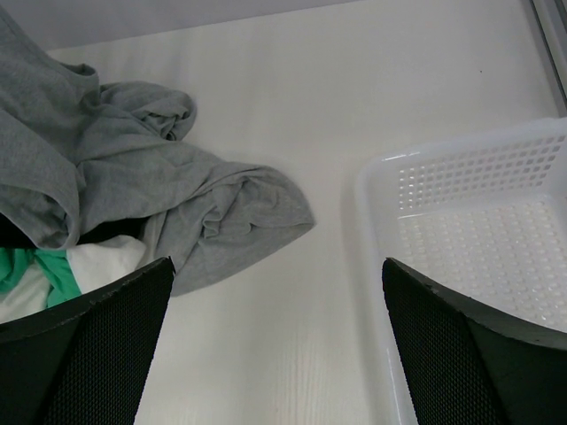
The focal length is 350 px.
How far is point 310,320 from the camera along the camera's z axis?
1.398 ft

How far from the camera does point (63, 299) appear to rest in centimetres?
47.5

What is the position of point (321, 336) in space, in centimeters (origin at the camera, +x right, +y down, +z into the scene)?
(4.5, 14.5, 41.6)

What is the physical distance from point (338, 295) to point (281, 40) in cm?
45.2

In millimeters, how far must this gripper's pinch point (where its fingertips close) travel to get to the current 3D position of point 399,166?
264

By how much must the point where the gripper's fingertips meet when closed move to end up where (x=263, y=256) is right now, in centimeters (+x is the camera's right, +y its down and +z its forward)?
(-2.3, 3.5, 32.0)

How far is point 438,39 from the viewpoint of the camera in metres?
0.532

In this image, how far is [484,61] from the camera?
19.65 inches

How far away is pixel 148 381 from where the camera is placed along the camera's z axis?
44.6 cm

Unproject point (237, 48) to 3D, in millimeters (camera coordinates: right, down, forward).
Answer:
(-83, -305, 628)

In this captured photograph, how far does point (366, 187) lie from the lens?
362 millimetres

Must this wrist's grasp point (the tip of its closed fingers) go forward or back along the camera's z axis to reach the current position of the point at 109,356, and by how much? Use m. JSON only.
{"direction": "back", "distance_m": 0.054}

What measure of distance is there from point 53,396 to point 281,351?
0.375 m

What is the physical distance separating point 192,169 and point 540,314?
0.477 meters

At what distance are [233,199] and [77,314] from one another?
1.353ft

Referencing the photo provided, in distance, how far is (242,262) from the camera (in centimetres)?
47.3

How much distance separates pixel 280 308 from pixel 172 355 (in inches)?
6.15

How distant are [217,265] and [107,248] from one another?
0.149 metres

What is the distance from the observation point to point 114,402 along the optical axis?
0.098 m

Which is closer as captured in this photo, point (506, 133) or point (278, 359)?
point (506, 133)

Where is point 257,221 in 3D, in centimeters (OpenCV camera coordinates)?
(-3.6, 0.9, 47.8)

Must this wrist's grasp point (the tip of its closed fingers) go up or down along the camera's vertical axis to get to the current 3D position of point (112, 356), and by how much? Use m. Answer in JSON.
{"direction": "down", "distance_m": 0.019}

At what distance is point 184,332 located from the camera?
45.8cm

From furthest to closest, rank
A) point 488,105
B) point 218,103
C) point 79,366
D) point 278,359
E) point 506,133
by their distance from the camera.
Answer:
point 218,103, point 488,105, point 278,359, point 506,133, point 79,366

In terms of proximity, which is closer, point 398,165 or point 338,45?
point 398,165

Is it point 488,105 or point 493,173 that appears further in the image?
point 488,105

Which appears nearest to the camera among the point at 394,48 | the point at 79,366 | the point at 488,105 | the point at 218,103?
the point at 79,366
